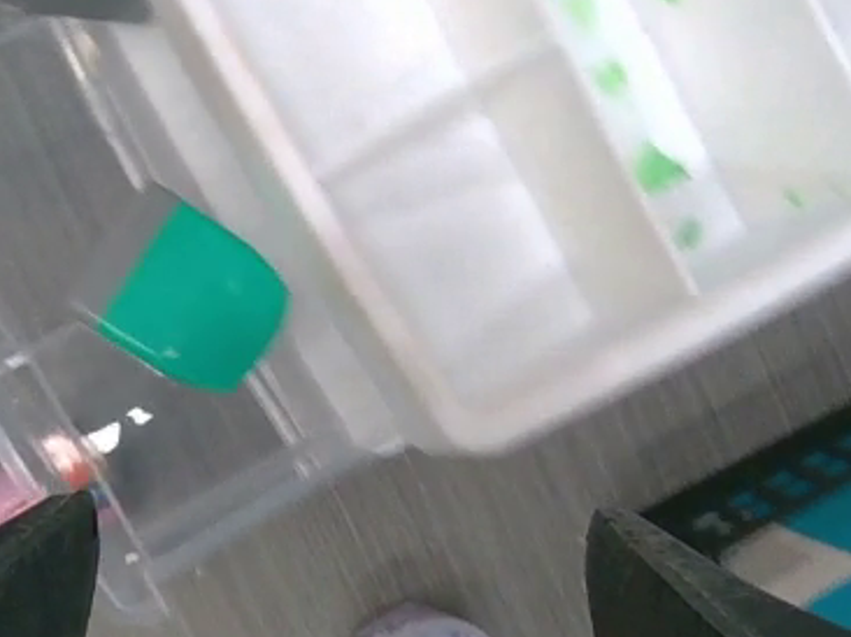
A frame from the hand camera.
**Would the green eraser near column 194, row 312 make it through a 3 cm-wide passage?**
No

